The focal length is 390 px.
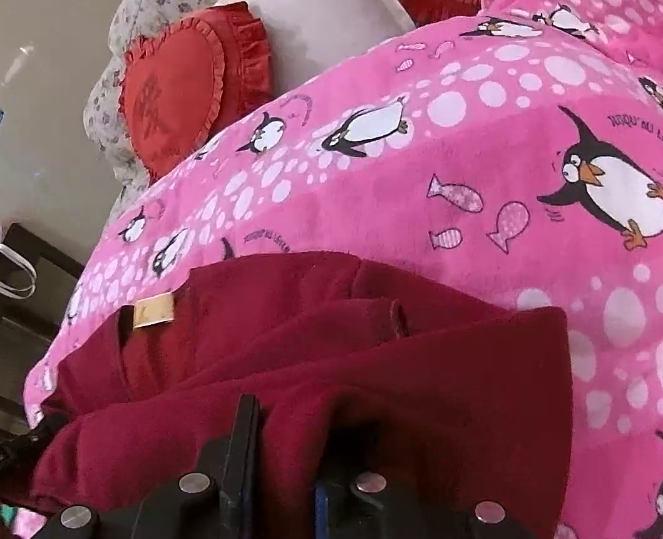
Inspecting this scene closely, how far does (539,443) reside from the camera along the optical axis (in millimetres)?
92

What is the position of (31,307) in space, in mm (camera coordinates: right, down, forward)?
(-1836, 188, 1852)

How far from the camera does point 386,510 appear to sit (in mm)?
65

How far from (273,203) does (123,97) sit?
30.51 inches

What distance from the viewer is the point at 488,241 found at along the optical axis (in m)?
0.142

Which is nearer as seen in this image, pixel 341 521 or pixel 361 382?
pixel 341 521

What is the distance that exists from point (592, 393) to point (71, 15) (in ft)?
4.449

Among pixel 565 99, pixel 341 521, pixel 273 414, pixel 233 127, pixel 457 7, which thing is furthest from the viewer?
pixel 457 7

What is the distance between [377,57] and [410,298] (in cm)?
19.2

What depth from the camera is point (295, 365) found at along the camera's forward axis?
12.7 cm

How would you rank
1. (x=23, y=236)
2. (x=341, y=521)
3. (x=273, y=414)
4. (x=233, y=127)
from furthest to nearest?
(x=23, y=236)
(x=233, y=127)
(x=273, y=414)
(x=341, y=521)

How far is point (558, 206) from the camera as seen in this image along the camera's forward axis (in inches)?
5.03

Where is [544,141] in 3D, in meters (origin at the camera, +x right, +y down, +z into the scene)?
(0.087, -0.053, 0.133)

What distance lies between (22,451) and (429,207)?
0.314 meters

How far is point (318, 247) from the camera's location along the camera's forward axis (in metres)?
0.175

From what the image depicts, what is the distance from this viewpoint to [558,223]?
0.127m

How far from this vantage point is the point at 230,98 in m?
0.528

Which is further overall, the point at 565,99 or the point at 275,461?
the point at 565,99

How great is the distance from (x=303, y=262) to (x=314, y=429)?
0.084m

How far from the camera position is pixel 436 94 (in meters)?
0.169

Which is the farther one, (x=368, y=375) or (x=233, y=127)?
(x=233, y=127)

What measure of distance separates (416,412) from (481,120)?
0.396 ft

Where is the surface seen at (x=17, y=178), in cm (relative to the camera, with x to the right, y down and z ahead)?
(-128.9, -43.2, 119.6)
